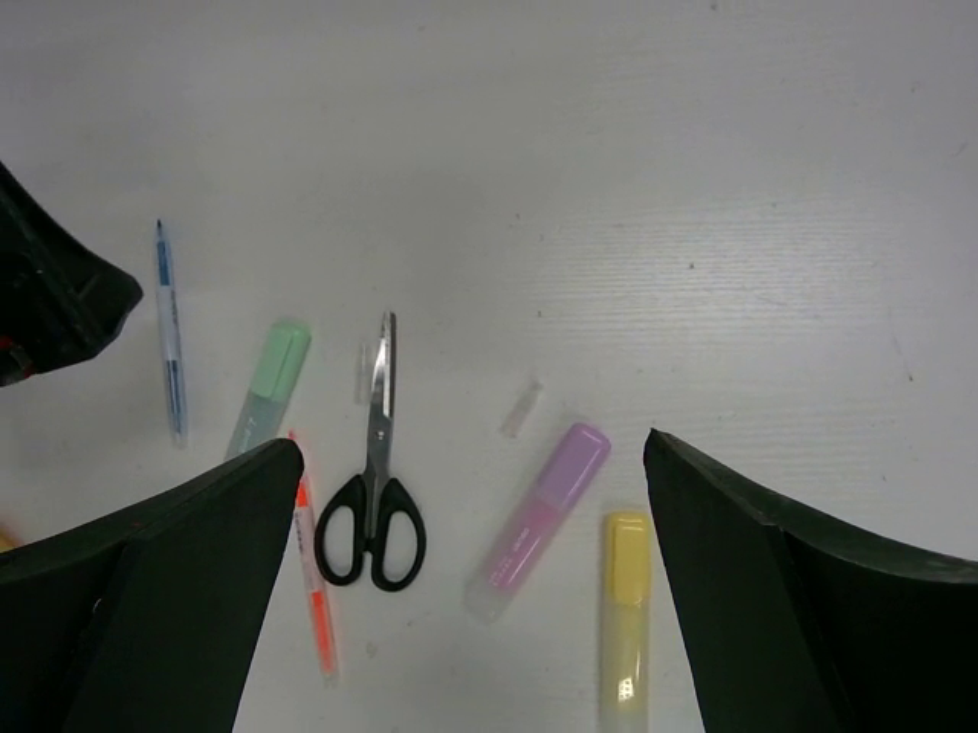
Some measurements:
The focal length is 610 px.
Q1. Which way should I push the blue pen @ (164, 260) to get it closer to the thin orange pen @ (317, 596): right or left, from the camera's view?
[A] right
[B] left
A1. [A]

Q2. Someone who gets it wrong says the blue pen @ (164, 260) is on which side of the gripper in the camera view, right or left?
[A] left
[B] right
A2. [B]

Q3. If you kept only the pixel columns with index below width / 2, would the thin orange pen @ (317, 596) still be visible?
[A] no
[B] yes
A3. [B]

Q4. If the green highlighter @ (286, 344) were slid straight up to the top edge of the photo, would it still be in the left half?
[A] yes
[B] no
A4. [A]

